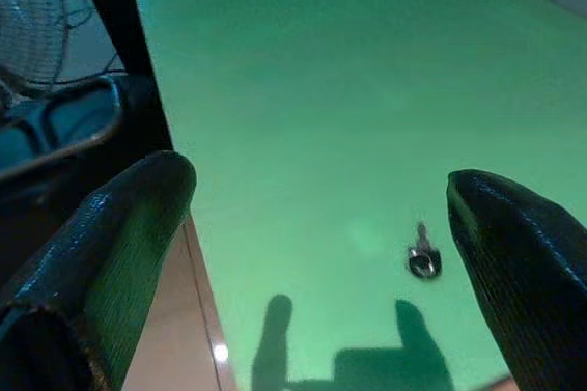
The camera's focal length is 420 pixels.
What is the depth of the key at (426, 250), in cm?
26.6
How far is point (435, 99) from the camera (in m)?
0.380
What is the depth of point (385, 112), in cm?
37.5
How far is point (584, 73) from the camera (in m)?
0.379
